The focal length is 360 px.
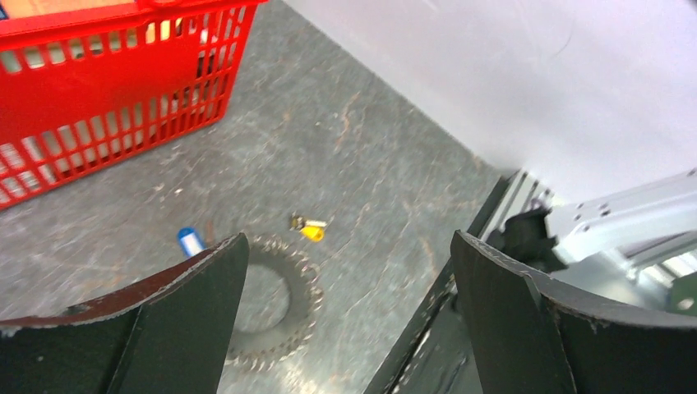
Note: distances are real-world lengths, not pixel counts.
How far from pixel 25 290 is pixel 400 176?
20.58 inches

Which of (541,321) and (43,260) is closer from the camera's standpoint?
(541,321)

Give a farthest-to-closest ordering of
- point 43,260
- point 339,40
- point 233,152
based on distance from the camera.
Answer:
point 339,40 → point 233,152 → point 43,260

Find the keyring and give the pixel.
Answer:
(300, 287)

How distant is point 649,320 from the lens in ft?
0.20

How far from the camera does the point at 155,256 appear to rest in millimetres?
423

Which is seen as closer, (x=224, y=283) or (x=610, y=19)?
(x=224, y=283)

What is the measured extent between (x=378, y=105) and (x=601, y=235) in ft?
1.51

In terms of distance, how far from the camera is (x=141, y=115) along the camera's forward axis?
42.2 cm

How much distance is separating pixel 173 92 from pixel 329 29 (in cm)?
50.9

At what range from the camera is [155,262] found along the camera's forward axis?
0.42 metres

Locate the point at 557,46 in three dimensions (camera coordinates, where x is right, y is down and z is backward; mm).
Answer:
(352, -262, -608)

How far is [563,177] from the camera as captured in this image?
72.8 cm

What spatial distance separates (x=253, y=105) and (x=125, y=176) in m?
0.23

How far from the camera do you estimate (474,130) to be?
778mm

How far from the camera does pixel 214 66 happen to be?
445 mm

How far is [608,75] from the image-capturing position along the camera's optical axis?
58.9cm

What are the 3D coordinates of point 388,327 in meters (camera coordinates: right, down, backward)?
(0.046, 0.174, -0.476)
